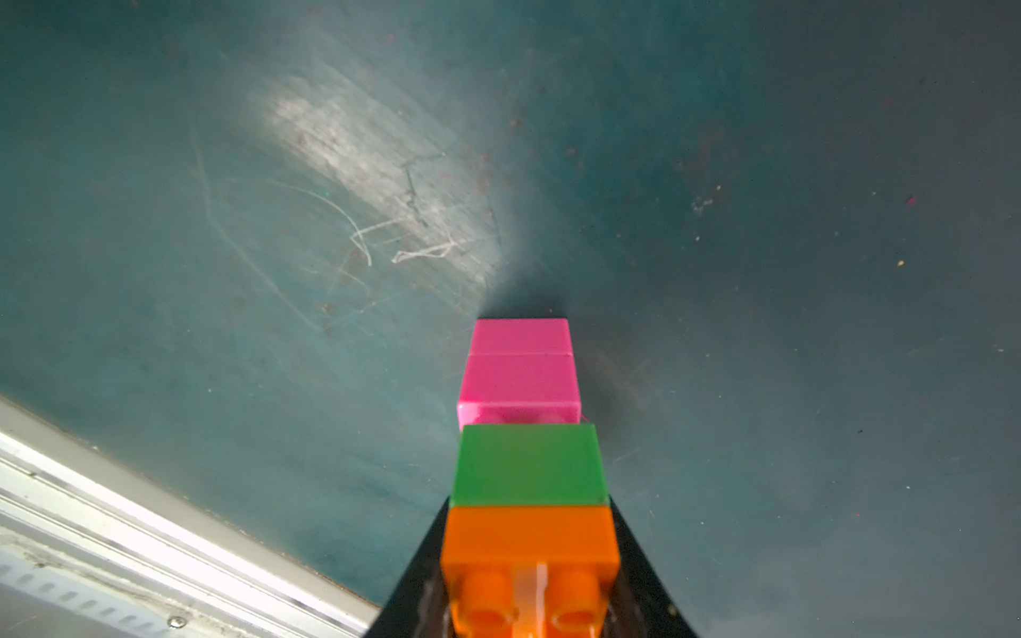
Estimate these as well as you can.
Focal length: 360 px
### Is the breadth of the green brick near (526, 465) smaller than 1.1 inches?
Yes.

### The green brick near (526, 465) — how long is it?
1.3 inches.

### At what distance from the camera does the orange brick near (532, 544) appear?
Roughly 2.7 inches.

